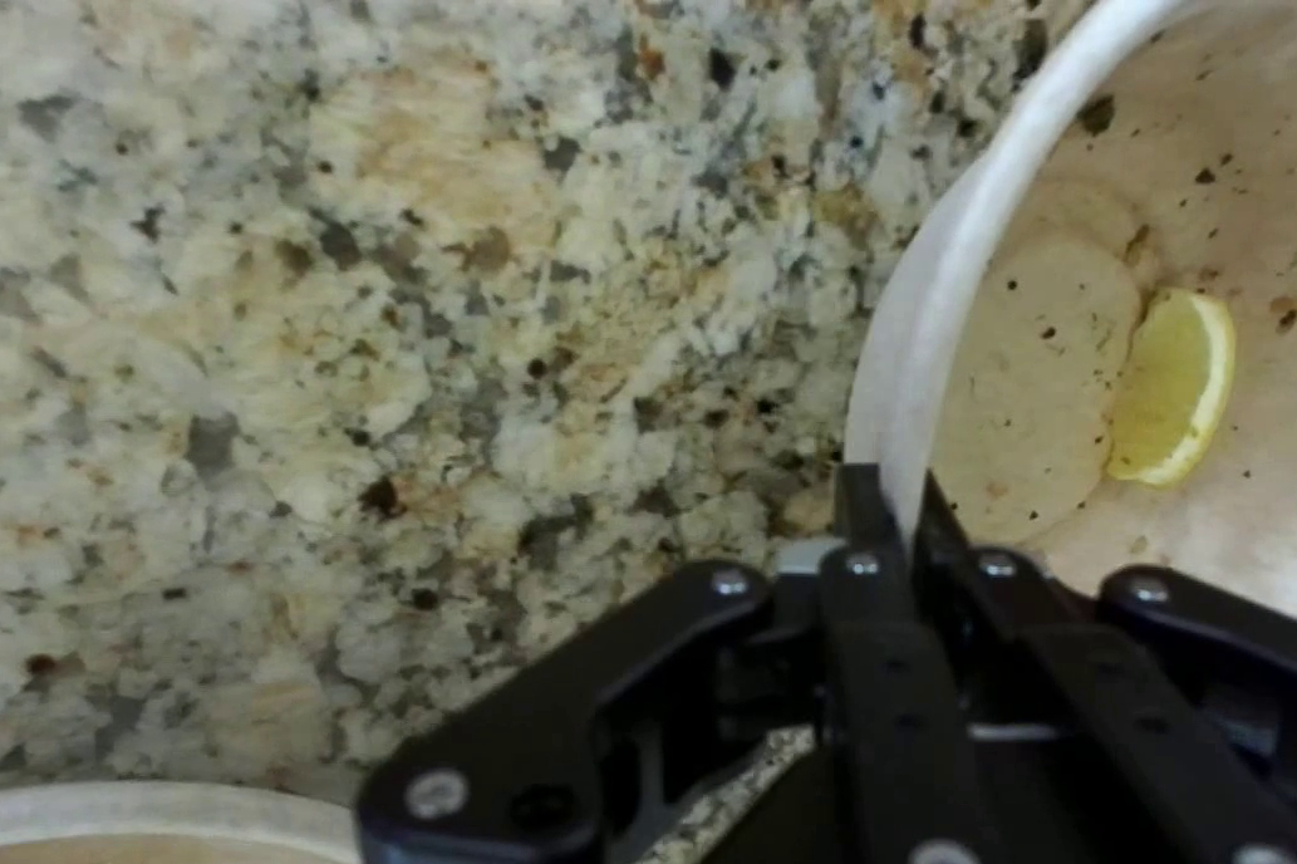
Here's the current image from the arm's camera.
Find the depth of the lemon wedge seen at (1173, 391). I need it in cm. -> Depth: 25 centimeters.
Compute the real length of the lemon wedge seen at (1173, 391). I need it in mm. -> Around 52 millimeters, longest side.
